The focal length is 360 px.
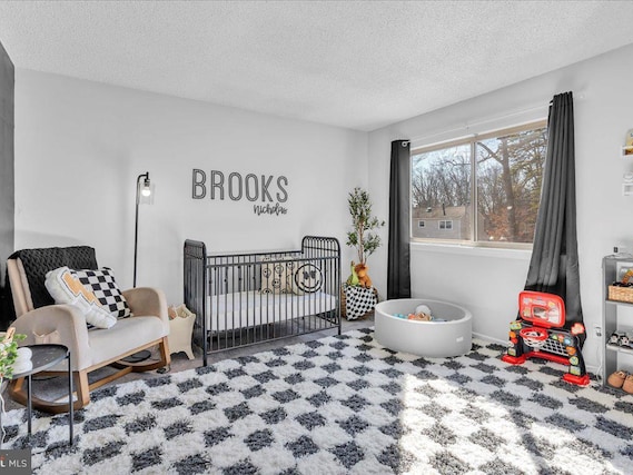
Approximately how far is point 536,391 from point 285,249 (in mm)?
2754

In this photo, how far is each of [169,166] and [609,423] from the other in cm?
381

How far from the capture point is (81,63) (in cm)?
278

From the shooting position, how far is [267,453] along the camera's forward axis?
5.73 ft

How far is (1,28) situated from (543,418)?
4.06m

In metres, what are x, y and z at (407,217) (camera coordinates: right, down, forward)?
(1.07, -0.24, 4.26)

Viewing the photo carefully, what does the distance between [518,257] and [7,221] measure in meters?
4.15

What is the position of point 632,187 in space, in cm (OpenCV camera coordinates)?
(220, -35, 256)

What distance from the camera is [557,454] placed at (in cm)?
176

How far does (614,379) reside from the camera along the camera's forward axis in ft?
8.09

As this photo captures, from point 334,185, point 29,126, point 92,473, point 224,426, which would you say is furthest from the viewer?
point 334,185

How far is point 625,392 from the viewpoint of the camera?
2400 mm

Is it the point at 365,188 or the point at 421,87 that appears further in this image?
the point at 365,188

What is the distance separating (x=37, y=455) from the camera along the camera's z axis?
1688 mm

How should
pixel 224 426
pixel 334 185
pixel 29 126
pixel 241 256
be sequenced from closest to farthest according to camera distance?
pixel 224 426 < pixel 29 126 < pixel 241 256 < pixel 334 185

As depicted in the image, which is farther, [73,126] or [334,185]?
[334,185]

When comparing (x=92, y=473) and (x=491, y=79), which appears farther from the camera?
(x=491, y=79)

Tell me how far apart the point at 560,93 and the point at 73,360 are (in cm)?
389

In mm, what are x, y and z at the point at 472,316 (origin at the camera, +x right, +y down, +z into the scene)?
(1483, 753, 3468)

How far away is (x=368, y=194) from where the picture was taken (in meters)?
4.85

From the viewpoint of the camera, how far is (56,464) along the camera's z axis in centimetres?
163

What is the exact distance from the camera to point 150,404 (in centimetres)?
219

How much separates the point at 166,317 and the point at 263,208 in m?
1.75
